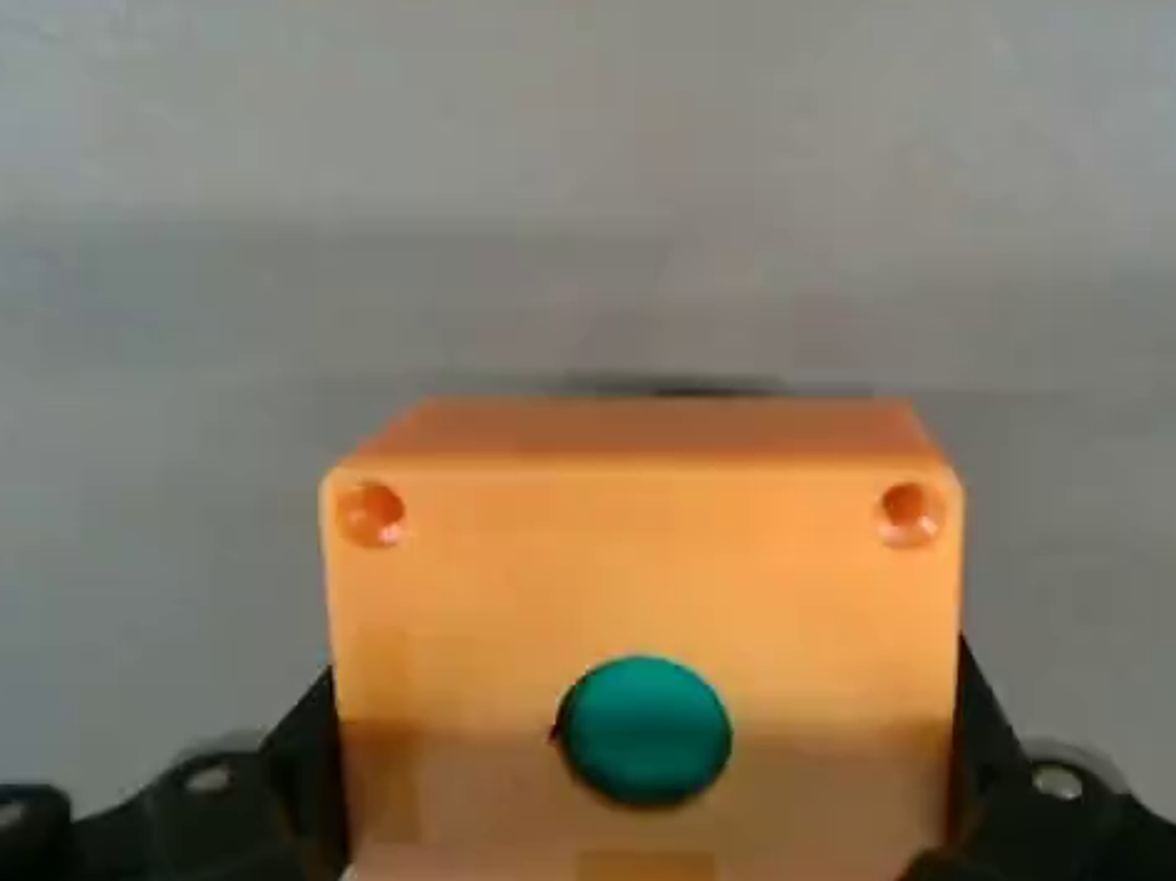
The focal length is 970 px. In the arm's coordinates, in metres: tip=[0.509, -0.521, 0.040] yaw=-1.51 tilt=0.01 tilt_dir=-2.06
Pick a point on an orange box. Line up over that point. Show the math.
Orange box: at (641, 576)
Spot straight below the gripper: (667, 653)
Offset right in the picture ≈ 0.000 m
Offset up in the picture ≈ 0.027 m
Picture right, in the arm's axes = (cos(yaw), sin(yaw)) = (cos(-1.51), sin(-1.51)) = (0.061, -0.998)
Picture up, in the arm's axes = (-sin(yaw), cos(yaw)) = (0.998, 0.061)
Move = offset right × picture right + offset up × picture up = 0.000 × (0.061, -0.998) + 0.027 × (0.998, 0.061) = (0.027, 0.002) m
Goal = tip + move = (0.509, -0.521) + (0.027, 0.002) = (0.536, -0.519) m
Length of the move = √(0.027² + 0.002²) = 0.027 m
Lined up already (within 0.02 m)? 0.027 ≥ 0.02, so no
